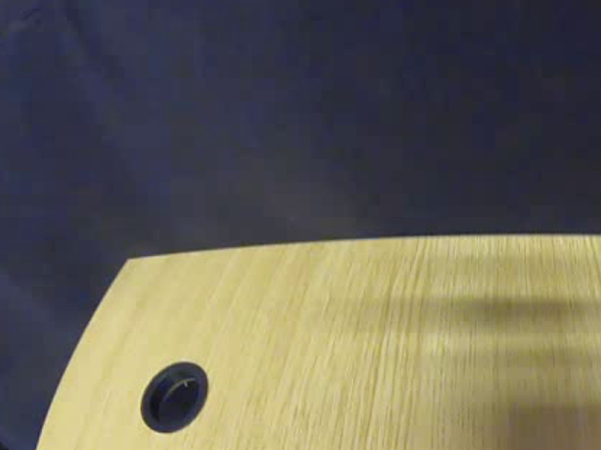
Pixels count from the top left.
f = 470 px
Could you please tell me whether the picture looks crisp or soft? Rather soft and slightly grainy.
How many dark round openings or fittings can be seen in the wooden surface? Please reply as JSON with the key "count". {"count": 1}
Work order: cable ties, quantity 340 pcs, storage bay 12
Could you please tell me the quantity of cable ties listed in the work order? 340 pcs
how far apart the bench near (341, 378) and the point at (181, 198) ~0.262 metres
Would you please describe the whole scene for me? A pale, wood-grained surface fills the lower part of the view, with a dark round fitting or hole near its left side. Behind it is a plain dark blue backdrop, and some soft shadows fall across the right side of the wood.
